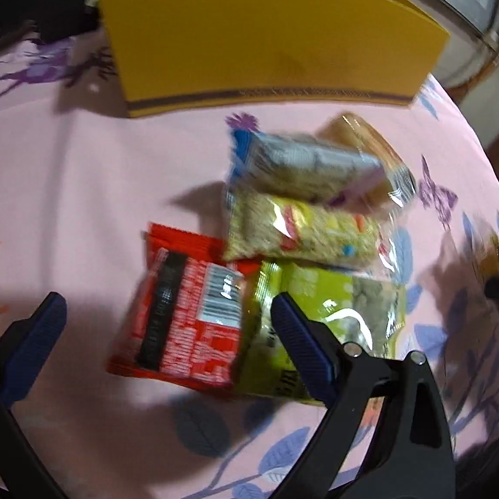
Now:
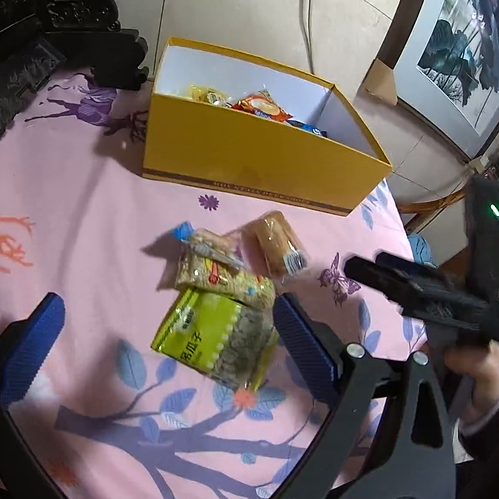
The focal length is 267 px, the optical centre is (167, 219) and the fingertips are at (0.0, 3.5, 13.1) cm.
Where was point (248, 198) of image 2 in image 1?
[293, 105]
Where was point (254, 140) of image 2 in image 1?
[281, 5]
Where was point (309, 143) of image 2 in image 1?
out of view
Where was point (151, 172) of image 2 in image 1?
[142, 105]
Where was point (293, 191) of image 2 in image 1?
[349, 79]
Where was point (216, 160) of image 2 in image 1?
[235, 54]
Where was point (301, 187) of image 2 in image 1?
[358, 71]
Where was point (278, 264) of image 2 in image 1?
[373, 194]
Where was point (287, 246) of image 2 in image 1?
[389, 158]
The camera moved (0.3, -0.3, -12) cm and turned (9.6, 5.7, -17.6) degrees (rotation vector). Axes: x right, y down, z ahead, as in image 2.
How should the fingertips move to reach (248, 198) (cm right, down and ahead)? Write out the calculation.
Same point in image 1: (293, 105)
Lens distortion: too large to triangulate
Depth ≈ 34.1 cm
Right of the camera ≈ 10.7 cm
Down from the camera ≈ -2.8 cm
From the fingertips = (right, down, depth) - fingertips = (10.7, -2.8, 34.1) - (0.0, 3.5, 13.1) = (10.7, -6.3, 21.0) cm
If I closed now, would that point be between the fingertips? no
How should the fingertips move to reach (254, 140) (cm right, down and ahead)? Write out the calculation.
Same point in image 1: (281, 5)
Lens distortion: too large to triangulate
Depth ≈ 26.4 cm
Right of the camera ≈ 9.2 cm
Down from the camera ≈ -8.5 cm
From the fingertips = (right, down, depth) - fingertips = (9.2, -8.5, 26.4) - (0.0, 3.5, 13.1) = (9.2, -12.0, 13.3) cm
If I closed now, would that point be between the fingertips? no
